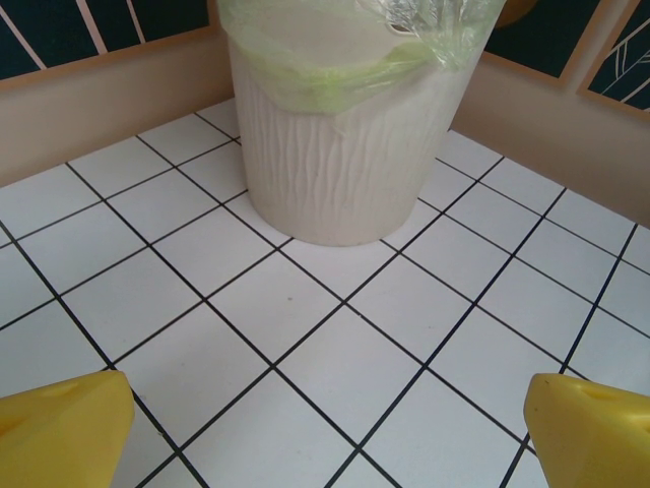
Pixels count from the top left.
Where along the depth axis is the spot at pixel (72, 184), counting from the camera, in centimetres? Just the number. 49.4
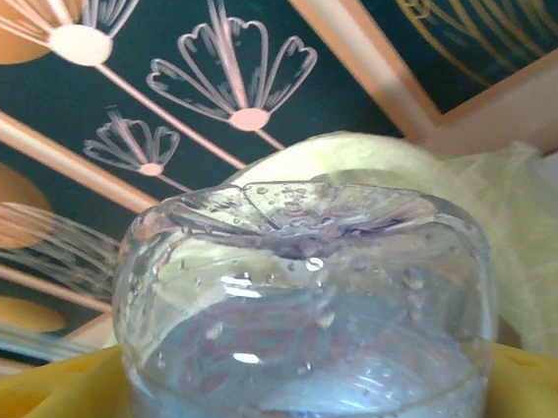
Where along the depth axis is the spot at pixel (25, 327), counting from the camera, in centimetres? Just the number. 88.1
